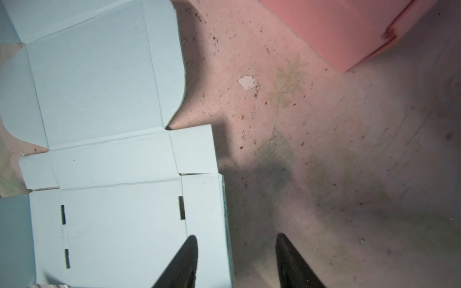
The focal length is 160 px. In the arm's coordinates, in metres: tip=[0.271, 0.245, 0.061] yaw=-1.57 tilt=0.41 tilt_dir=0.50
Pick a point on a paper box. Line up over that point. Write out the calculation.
Paper box: pixel (127, 180)
Where the gripper would land: (243, 206)
Offset right in the picture ≈ -0.112 m
Offset up in the picture ≈ 0.017 m
Picture right, in the arm's axes = (cos(yaw), sin(yaw)) = (cos(-1.57), sin(-1.57)) = (0.001, -1.000)
Picture up, in the arm's axes = (-sin(yaw), cos(yaw)) = (1.000, 0.001)
Move = offset right × picture right + offset up × picture up = -0.112 × (0.001, -1.000) + 0.017 × (1.000, 0.001) = (0.017, 0.112) m
Goal = tip + move = (0.271, 0.245) + (0.017, 0.112) = (0.288, 0.357) m
Distance to move = √(0.017² + 0.112²) = 0.113 m
Lined up to begin with (within 0.02 m)? 0.113 ≥ 0.02, so no
